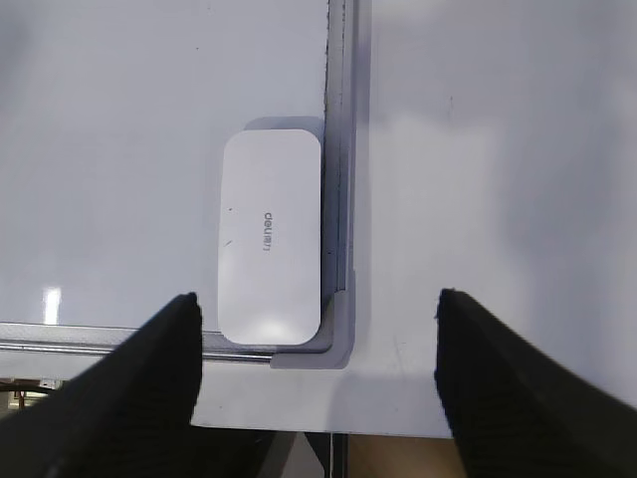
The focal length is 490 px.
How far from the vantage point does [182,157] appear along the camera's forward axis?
338mm

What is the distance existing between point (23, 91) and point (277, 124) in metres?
0.188

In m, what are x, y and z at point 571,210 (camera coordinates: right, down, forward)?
(0.162, -0.007, 0.318)

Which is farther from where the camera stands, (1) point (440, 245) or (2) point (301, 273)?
(1) point (440, 245)

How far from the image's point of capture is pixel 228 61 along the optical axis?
13.64 inches

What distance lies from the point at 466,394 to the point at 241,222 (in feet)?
0.690

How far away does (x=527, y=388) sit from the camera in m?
0.078

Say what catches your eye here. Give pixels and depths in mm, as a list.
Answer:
- blackboard [149,148]: 341 mm
- eraser [271,234]: 290 mm

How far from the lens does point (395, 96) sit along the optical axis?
33.8 cm

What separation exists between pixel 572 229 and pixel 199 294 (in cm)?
24.5

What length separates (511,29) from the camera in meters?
0.339

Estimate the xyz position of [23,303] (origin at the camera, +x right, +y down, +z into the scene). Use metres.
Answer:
(-0.198, 0.055, 0.329)

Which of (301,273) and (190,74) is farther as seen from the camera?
(190,74)

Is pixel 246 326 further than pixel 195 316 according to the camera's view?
Yes

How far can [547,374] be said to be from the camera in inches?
3.23

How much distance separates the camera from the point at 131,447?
0.079 meters

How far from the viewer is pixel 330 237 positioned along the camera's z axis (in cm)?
31.7

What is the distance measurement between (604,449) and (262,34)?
1.104ft
